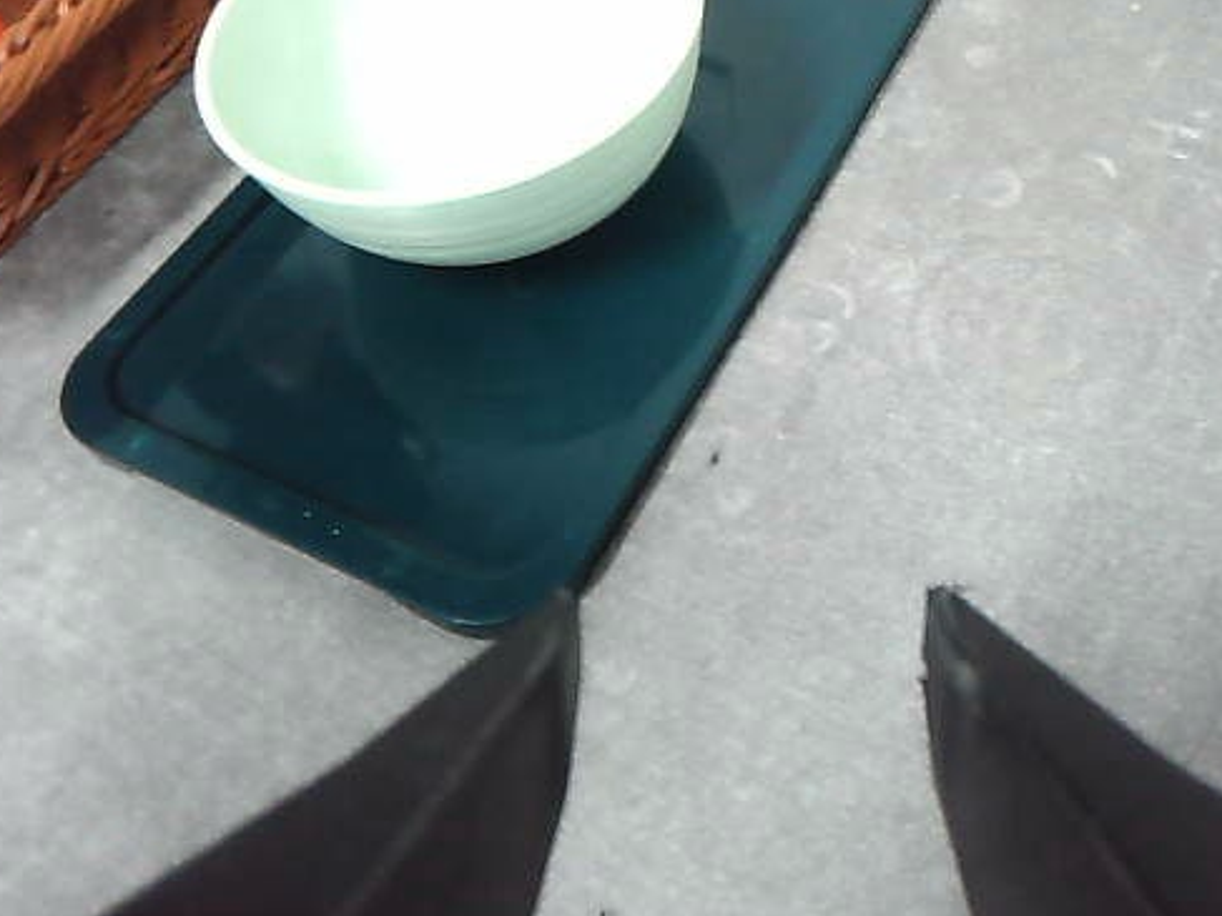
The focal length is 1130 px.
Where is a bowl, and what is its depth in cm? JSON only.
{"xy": [450, 69], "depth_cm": 34.4}
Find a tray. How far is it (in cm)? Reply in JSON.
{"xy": [450, 432], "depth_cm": 29.5}
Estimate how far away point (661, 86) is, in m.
0.278
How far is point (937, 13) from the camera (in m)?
0.373
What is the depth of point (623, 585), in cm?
27.2
